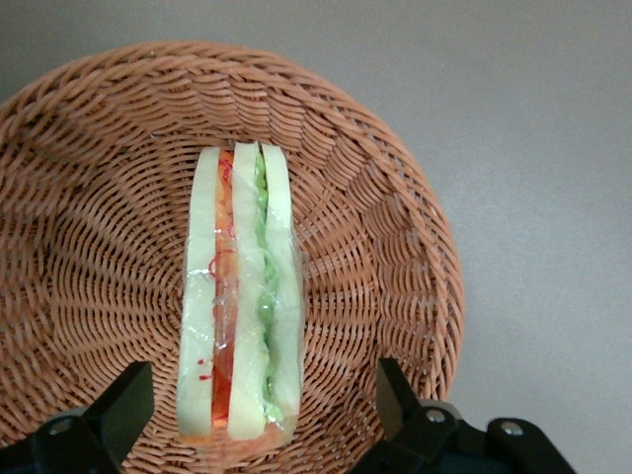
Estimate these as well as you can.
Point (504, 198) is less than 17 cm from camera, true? No
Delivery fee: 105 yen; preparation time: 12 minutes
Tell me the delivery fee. The delivery fee is 105 yen.
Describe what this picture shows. A wrapped item with white, orange-red and green layers lies in a round woven container on a plain grey surface, with two black gripper fingers at the bottom edge.
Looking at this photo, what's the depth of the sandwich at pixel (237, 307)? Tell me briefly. Depth: 15.4 cm.
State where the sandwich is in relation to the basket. The sandwich is in the basket.
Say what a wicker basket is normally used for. Holding or carrying things
